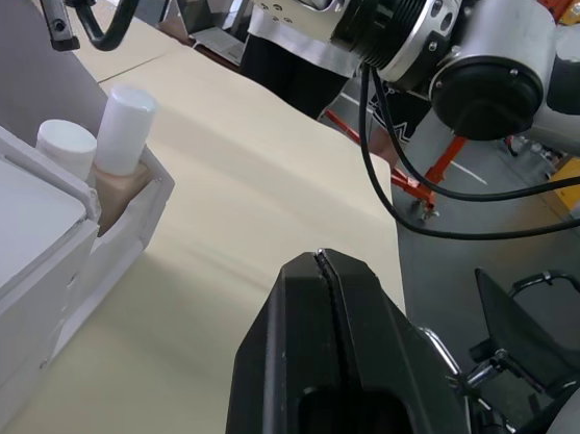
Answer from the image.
### Check which of point (129, 233) and point (233, 265) is farther from the camera.
Point (233, 265)

### Ranking point (367, 49) and point (317, 134) by distance from the camera, which comes out farther?
Point (317, 134)

### Point (233, 265) from point (505, 126), distance?
~21.7 cm

### I need to know which is nearer the camera, point (505, 126) or point (49, 306).
Point (49, 306)

### Is point (19, 399) less than 9 cm away from where the picture was taken? Write 1 for yes and 0 for no.
0

